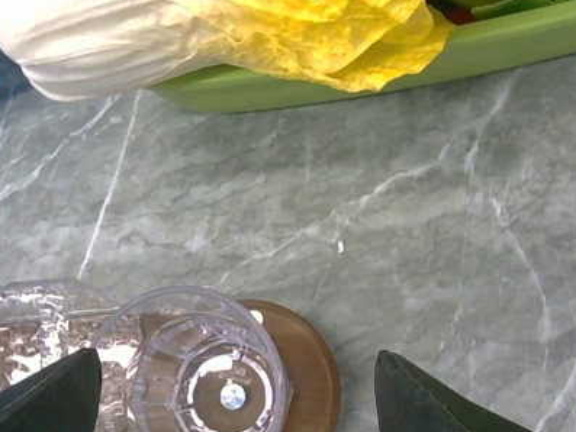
For alignment with the green vegetable tray at pixel 520,39, is a left correction of the hand required?
1. Yes 2. No
2. No
How much does the wrist need to advance for the fingertips to be even with the green vegetable tray at pixel 520,39?
1. 299 millimetres 2. 191 millimetres 3. 737 millimetres 4. 470 millimetres
2. 191 millimetres
